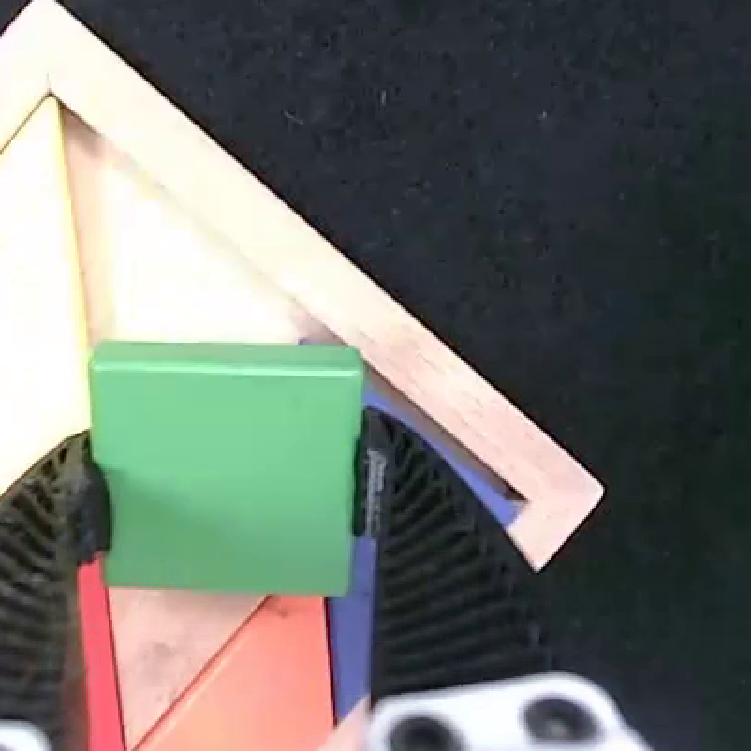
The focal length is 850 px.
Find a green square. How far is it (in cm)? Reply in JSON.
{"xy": [225, 442], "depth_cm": 11.9}
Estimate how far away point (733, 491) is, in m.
0.161
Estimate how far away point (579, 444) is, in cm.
15.5
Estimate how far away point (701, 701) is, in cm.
16.7
